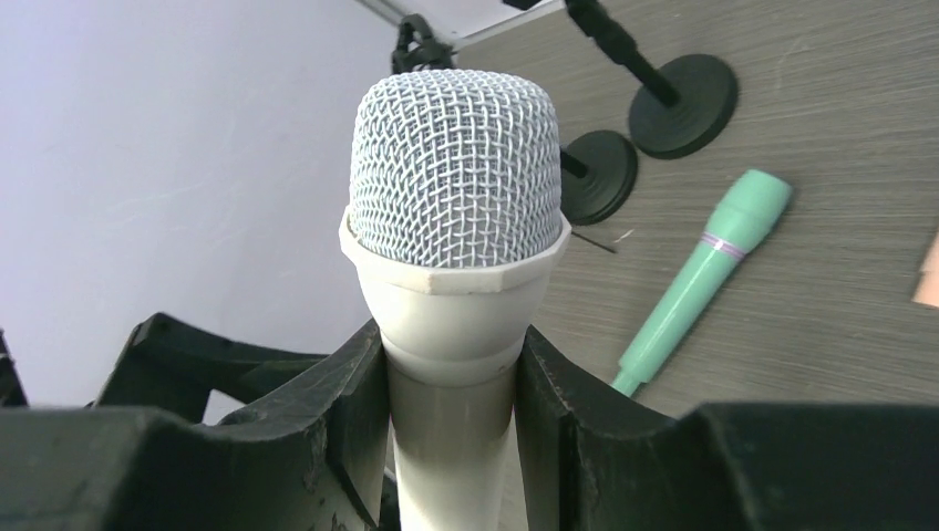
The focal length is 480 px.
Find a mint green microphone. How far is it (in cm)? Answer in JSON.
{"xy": [754, 201], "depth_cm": 37.4}
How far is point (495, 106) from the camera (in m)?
0.087
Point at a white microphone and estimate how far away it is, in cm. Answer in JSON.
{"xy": [454, 231], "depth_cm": 8.8}
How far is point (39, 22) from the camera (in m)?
0.570
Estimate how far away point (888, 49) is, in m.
0.368
